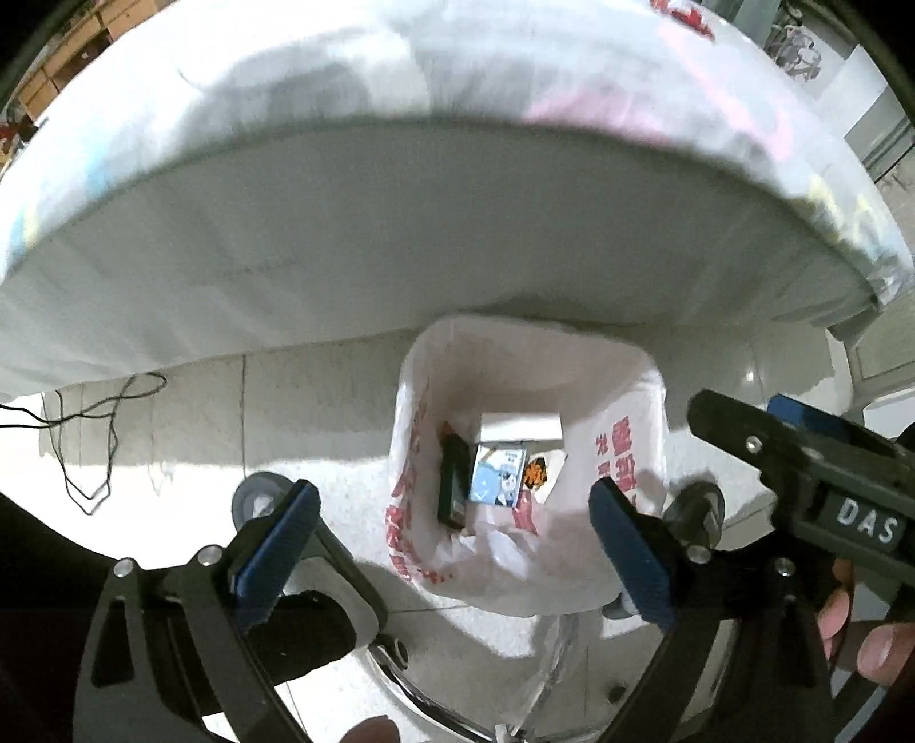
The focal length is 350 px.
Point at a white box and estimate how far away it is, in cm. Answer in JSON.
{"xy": [521, 426], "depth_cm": 39.7}
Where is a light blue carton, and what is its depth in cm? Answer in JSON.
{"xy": [498, 475], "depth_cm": 42.7}
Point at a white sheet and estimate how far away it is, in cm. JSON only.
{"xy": [401, 229], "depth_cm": 14.6}
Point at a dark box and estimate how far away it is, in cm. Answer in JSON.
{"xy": [453, 483], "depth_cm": 40.2}
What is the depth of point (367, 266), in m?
0.176
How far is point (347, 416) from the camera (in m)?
0.473
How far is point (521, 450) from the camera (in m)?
0.438
